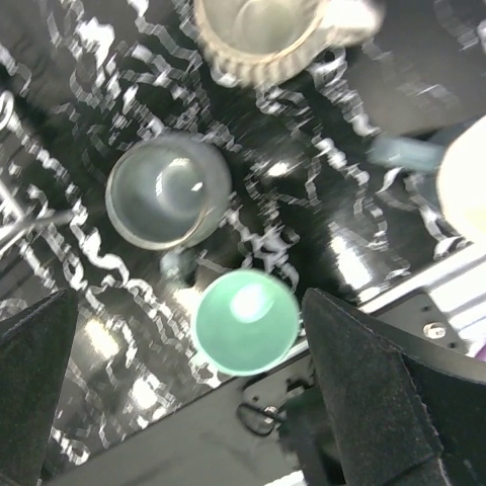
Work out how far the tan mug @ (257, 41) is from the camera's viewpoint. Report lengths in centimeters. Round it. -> 34 cm from the camera.
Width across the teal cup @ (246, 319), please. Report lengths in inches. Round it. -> The teal cup @ (246, 319): about 3 in.
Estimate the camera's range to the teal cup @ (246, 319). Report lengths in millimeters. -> 385 mm or so.
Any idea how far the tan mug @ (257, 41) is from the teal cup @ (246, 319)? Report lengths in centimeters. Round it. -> Approximately 25 cm.
